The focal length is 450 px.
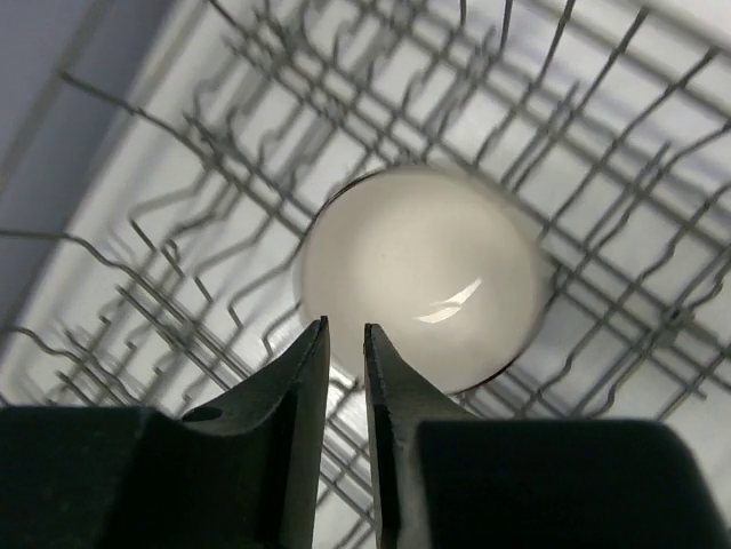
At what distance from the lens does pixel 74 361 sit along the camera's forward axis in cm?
33.6

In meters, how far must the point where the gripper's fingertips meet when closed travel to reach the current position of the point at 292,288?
0.157

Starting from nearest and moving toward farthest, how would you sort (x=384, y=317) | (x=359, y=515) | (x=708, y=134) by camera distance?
1. (x=384, y=317)
2. (x=708, y=134)
3. (x=359, y=515)

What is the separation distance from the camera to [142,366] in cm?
32.5

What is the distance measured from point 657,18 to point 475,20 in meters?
0.098

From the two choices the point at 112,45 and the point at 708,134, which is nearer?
the point at 708,134

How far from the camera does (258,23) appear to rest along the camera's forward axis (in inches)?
11.79

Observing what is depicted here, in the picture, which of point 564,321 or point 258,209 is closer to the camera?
point 564,321

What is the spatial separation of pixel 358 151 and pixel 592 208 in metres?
0.145

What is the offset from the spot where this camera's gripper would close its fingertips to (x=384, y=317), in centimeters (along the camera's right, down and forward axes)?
(1.3, -0.4, 0.8)

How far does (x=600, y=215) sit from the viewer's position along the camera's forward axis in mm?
255

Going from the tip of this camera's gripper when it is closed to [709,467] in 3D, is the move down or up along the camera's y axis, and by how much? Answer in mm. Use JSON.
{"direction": "down", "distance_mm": 89}

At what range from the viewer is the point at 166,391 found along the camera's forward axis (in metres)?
0.322

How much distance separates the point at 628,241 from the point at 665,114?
0.072 metres

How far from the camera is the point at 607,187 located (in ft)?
0.831

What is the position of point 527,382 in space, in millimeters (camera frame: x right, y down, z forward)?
(98, 63, 268)

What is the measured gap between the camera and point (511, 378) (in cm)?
26.8

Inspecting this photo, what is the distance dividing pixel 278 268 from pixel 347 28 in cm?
16.2

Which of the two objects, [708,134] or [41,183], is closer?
[708,134]

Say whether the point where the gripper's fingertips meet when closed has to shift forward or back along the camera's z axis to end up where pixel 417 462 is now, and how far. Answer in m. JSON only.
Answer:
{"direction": "back", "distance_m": 0.115}

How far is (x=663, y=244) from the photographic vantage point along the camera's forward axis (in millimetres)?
248

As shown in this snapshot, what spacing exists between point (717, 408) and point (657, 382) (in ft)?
0.111

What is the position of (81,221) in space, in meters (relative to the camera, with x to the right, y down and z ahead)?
(-0.216, -0.043, 0.339)

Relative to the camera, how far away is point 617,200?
0.252m

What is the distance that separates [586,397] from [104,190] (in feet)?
1.181

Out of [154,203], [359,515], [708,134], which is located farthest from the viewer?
[154,203]

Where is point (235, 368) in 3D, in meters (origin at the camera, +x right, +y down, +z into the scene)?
(-0.089, 0.063, 0.309)
